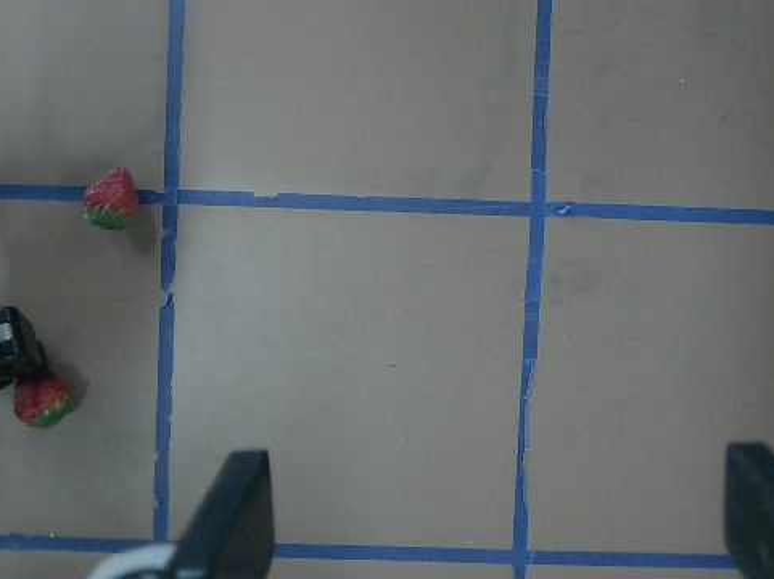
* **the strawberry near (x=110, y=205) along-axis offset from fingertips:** 31.2cm
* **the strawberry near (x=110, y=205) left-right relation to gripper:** left
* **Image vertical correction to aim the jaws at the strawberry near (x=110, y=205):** up
